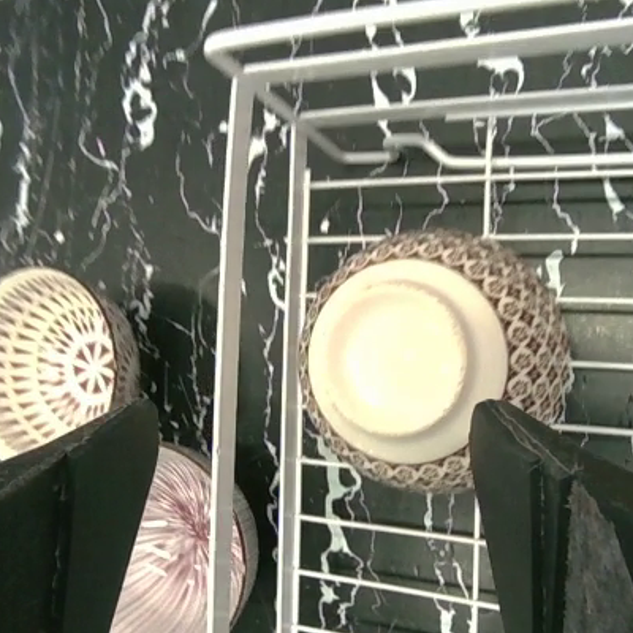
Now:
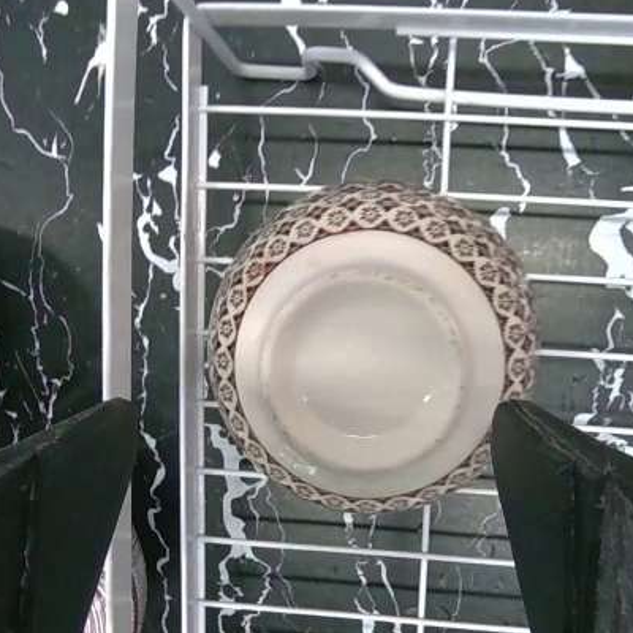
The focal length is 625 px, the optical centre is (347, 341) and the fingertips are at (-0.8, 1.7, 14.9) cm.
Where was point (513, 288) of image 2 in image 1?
[522, 301]
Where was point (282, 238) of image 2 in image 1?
[345, 268]
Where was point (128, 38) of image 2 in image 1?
[243, 142]
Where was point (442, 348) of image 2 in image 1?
[448, 341]
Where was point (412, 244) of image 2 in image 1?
[433, 267]
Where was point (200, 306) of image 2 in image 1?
[299, 331]
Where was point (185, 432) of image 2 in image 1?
[286, 429]
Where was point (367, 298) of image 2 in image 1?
[394, 305]
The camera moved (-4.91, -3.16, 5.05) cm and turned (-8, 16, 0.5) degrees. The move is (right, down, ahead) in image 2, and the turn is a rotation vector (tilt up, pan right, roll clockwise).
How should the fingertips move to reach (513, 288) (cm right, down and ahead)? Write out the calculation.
In image 1: (522, 301)
Lens distortion: small
Corrected for the turn = (522, 301) rotated by (8, -16, -0.5) degrees = (344, 214)
Disparity in x = 344 - 513 = -169 px
Pixels from centre = 344 - 347 = -3 px
Depth = (focal length * move right - pixels from centre * move ahead) / disparity = (625 * (-4.91) - (-3) * 5.05) / (-169) = (-3068.75 - (-15.15)) / (-169) = -3053.6 / (-169) = 18.1 cm
Right of the camera = (x - centre x) * depth / focal length = (513 - 347) * 18.1 / 625 = 4.8 cm
Down from the camera = (y - centre y) * depth / focal length = (288 - 341) * 18.1 / 625 = -1.5 cm
From the fingertips = (right, down, depth) - fingertips = (4.8, -1.5, 18.1) - (-0.8, 1.7, 14.9) = (5.6, -3.2, 3.2) cm
Between the fingers? no
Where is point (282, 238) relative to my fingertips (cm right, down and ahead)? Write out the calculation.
In image 1: (345, 268)
Lens distortion: small
Corrected for the turn = (345, 268) rotated by (8, -16, -0.5) degrees = (162, 173)
Disparity in x = 162 - 282 = -120 px
Pixels from centre = 162 - 347 = -185 px
Depth = (focal length * move right - pixels from centre * move ahead) / disparity = (625 * (-4.91) - (-185) * 5.05) / (-120) = (-3068.75 - (-934.25)) / (-120) = -2134.5 / (-120) = 17.8 cm
Right of the camera = (x - centre x) * depth / focal length = (282 - 347) * 17.8 / 625 = -1.9 cm
Down from the camera = (y - centre y) * depth / focal length = (238 - 341) * 17.8 / 625 = -2.9 cm
From the fingertips = (right, down, depth) - fingertips = (-1.9, -2.9, 17.8) - (-0.8, 1.7, 14.9) = (-1.1, -4.6, 2.9) cm
Between the fingers? no
